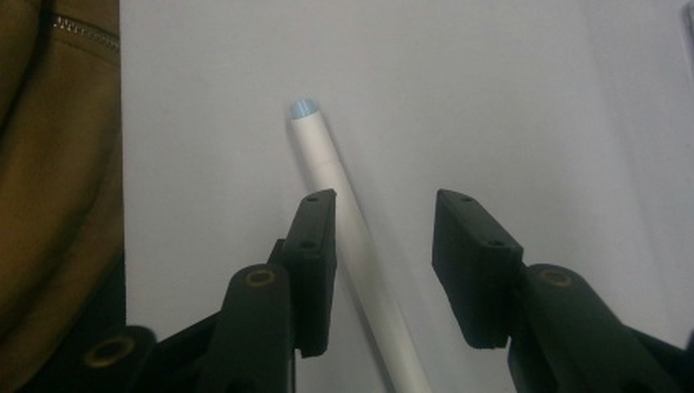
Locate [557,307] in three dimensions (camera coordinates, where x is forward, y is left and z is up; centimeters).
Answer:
(6.0, -3.6, -1.9)

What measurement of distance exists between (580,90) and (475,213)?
11.8 cm

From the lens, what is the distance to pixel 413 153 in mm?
154

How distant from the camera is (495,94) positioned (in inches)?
6.27

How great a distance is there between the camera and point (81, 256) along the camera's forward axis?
19.6 cm

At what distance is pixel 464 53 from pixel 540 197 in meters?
0.073

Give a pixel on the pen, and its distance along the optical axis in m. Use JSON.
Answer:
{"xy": [328, 162], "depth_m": 0.148}

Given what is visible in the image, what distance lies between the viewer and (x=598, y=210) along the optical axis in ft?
0.502

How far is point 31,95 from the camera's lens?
6.42 inches

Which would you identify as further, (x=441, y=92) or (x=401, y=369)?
(x=441, y=92)

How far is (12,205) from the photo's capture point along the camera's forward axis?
0.535ft

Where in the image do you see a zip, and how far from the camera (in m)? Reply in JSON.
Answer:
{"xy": [87, 31], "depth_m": 0.179}

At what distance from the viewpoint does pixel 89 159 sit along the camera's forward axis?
7.28 inches

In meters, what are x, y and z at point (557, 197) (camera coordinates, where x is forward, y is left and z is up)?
(0.153, -0.091, 0.000)

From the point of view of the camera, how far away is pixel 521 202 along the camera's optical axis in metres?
0.152

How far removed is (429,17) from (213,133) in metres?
0.111

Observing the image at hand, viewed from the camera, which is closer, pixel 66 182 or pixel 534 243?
pixel 534 243

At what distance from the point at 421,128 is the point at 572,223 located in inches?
3.00

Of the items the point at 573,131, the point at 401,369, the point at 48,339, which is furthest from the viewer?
the point at 48,339
